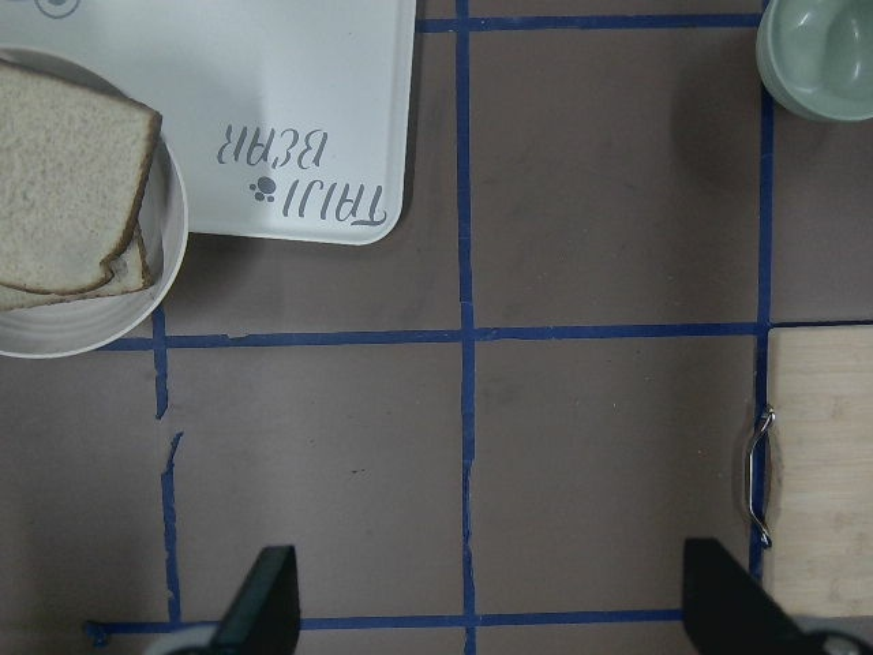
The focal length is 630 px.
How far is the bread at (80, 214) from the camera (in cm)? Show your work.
Real size ≈ 12.6 cm
Opposite edges: (80, 86), (80, 292)
Apparent size = 292 - 86 = 206 px
Distance from the camera = focal length × real size / apparent size = 630 × 12.6 / 206 = 38.5 cm
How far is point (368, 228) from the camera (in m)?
0.494
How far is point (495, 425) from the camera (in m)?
0.513
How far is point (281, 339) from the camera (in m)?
0.503
